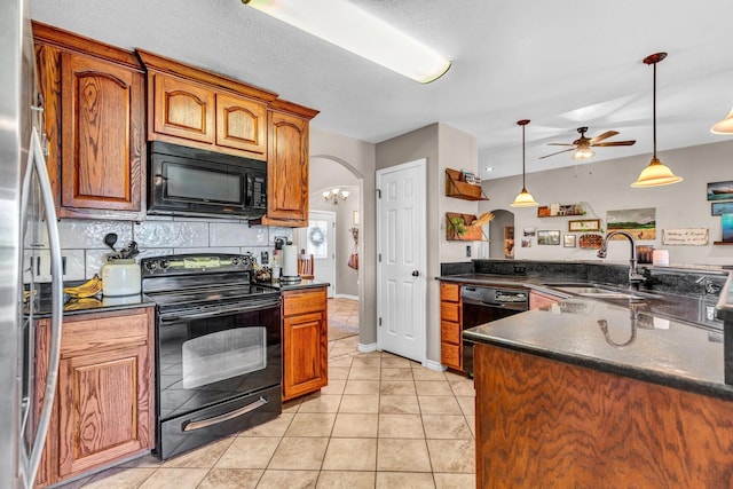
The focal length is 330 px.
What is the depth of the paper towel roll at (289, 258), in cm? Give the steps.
Opposite edges: (289, 244), (290, 277)
Physical span ≈ 27.3 cm
Span in the image = √((290 - 289)² + (277 - 244)²) = 33 px
Depth = focal length · physical span / span in the image = 330 · 27.3 / 33 = 273.0 cm
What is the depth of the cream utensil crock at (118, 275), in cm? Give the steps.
Opposite edges: (100, 277), (141, 277)
Physical span ≈ 24.6 cm
Span in the image = 141 - 100 = 41 px
Depth = focal length · physical span / span in the image = 330 · 24.6 / 41 = 198.0 cm
